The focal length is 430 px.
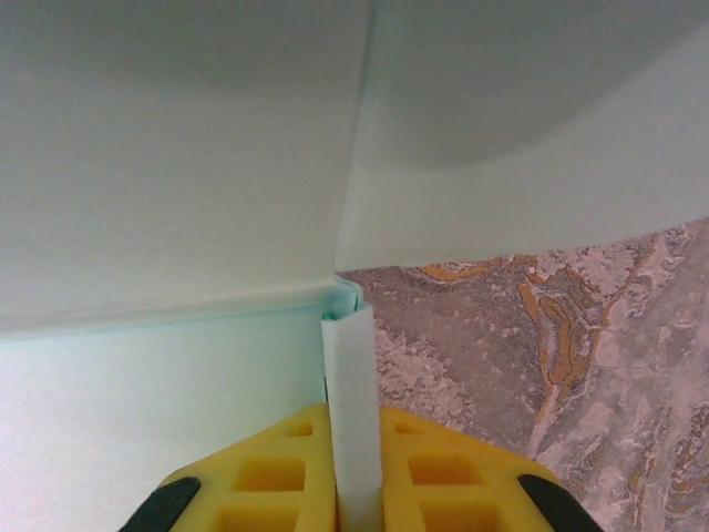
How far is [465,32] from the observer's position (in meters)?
0.105

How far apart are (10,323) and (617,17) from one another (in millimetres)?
160

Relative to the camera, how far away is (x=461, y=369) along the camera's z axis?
105 mm

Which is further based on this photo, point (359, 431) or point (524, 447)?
point (524, 447)

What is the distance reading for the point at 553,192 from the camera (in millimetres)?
108

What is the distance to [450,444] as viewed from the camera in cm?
7.3

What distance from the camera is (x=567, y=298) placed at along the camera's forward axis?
0.110 metres

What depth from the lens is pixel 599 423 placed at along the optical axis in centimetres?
11.1

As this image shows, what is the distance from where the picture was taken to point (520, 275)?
0.354ft

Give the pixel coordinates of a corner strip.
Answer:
[351,421]

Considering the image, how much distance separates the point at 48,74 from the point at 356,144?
2.79 inches

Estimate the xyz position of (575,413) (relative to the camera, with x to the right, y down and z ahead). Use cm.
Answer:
(5.6, 3.8, 11.0)

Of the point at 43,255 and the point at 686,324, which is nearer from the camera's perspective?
the point at 43,255

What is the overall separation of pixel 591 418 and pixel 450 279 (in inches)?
2.05

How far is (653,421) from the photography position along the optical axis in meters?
0.113

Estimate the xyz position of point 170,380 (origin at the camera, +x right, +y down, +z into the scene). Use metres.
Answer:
(-0.042, 0.026, 0.097)

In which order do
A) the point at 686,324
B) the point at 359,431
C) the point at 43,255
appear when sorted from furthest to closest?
1. the point at 686,324
2. the point at 43,255
3. the point at 359,431

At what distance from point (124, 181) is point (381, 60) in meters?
0.066
